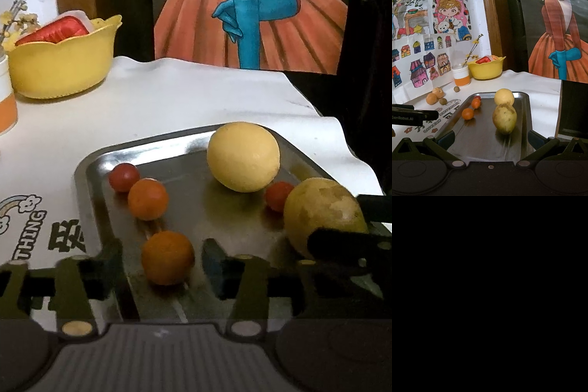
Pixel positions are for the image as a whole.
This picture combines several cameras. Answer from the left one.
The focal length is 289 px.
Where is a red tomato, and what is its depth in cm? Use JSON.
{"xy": [124, 178], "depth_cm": 22.9}
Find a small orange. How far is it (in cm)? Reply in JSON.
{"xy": [167, 257], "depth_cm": 15.2}
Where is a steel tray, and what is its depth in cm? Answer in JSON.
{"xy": [97, 173], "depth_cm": 25.1}
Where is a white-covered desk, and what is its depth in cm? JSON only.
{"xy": [167, 100], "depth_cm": 39.0}
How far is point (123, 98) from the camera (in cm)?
39.9
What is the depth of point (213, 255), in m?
0.120
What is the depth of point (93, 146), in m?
0.302
